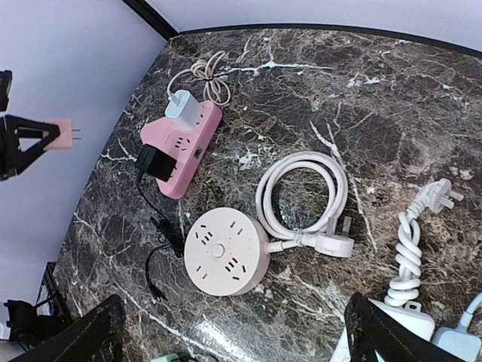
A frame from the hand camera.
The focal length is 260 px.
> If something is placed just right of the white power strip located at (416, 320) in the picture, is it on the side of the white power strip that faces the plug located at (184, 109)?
no
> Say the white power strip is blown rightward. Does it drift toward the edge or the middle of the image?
the edge
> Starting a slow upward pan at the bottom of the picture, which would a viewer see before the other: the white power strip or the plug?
the white power strip
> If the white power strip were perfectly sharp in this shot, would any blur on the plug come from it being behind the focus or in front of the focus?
behind the focus
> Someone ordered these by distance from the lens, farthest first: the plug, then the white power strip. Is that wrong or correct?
correct
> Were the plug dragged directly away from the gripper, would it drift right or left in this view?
left
